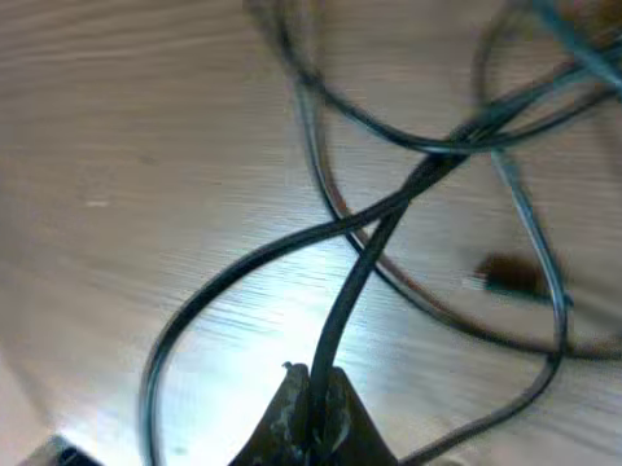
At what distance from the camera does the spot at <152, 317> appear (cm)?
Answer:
31.3 cm
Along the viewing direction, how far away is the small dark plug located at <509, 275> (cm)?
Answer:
14.3 cm
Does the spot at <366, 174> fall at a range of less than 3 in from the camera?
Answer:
no
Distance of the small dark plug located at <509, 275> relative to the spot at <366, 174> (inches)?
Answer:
2.4 in
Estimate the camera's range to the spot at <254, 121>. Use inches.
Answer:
6.9 in
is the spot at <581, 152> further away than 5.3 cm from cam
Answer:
yes
